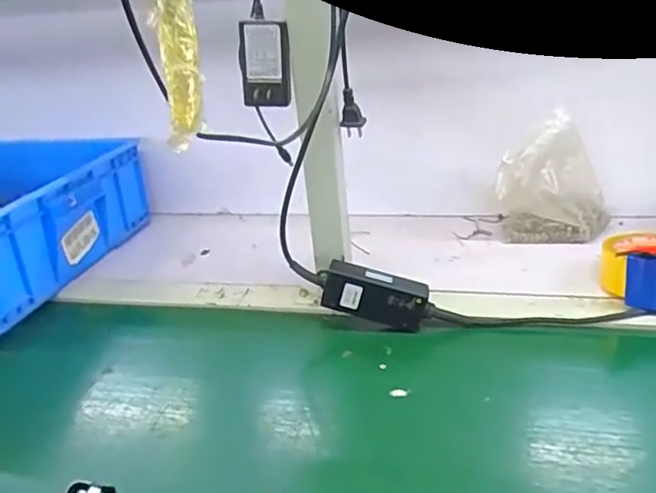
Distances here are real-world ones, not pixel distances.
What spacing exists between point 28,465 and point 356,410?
0.49m

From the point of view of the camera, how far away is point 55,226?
82.2 centimetres

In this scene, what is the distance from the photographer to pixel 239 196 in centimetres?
107.2

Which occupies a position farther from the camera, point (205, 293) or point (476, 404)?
point (205, 293)

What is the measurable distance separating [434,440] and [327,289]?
8.05 inches

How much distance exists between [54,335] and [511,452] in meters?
0.60

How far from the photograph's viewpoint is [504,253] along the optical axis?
2.711ft

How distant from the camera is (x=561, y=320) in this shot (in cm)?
67.1

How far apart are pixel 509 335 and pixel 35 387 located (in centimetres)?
61.0

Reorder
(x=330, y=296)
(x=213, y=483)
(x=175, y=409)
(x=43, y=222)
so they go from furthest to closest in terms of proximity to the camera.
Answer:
(x=43, y=222) > (x=330, y=296) > (x=175, y=409) > (x=213, y=483)

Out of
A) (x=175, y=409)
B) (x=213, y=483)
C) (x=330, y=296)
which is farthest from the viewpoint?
(x=330, y=296)

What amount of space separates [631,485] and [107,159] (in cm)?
80.1

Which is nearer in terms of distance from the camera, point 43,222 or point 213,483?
point 213,483

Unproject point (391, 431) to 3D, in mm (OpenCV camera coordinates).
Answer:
(58, 169, 552)

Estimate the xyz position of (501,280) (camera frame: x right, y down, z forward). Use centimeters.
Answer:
(21.7, 4.2, 75.3)

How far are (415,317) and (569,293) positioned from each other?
0.19 metres

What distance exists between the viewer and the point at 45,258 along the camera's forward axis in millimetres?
808

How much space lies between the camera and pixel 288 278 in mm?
835

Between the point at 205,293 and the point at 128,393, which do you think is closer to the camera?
the point at 128,393

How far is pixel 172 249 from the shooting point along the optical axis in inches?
36.88

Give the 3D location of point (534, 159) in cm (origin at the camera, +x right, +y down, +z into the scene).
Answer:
(26.9, -11.3, 78.6)

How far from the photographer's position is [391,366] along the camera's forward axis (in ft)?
2.09

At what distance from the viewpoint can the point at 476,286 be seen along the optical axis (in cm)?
74.1
